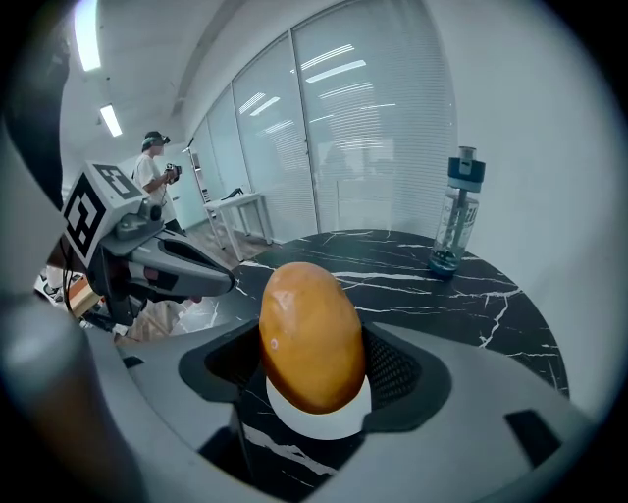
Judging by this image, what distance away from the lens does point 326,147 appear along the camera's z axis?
106.0 cm

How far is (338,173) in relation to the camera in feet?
3.661

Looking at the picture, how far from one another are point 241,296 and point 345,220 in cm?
84.3

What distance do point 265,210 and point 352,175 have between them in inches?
51.64

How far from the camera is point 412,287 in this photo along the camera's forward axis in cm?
26.3

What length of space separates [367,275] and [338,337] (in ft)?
0.897

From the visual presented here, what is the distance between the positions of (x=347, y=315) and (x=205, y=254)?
17.1cm

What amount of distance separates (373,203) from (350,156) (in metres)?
0.446

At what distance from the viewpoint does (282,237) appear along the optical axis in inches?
78.23

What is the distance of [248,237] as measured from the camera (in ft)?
7.736

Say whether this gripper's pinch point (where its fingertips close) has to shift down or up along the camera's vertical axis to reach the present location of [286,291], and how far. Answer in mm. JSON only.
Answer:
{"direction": "up", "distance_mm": 32}

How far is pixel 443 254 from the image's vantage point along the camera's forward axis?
0.255 meters

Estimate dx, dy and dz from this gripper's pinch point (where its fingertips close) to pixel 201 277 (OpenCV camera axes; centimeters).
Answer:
(-10.2, -2.6, 1.6)

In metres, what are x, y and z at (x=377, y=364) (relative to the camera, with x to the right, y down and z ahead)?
(0.032, 0.058, 0.061)

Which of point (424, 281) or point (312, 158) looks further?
point (312, 158)

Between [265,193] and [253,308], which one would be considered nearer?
[253,308]

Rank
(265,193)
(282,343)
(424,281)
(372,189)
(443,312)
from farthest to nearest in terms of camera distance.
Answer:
(265,193)
(372,189)
(424,281)
(443,312)
(282,343)

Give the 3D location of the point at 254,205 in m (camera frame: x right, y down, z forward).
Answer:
(-0.827, -0.609, 1.928)

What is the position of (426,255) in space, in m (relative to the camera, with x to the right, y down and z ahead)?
(0.295, 0.016, 0.337)

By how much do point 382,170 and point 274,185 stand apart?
1.183 meters

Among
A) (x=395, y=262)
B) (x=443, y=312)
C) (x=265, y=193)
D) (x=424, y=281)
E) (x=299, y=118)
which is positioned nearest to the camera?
(x=443, y=312)

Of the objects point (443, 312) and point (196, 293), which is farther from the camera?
point (443, 312)

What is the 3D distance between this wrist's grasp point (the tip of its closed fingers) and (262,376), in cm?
14.4

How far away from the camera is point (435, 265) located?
27.7cm

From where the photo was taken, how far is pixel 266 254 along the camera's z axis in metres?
0.453

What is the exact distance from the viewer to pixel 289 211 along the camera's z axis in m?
1.658

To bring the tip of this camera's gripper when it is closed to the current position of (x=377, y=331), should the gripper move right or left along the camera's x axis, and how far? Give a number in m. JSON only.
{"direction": "right", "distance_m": 0.039}
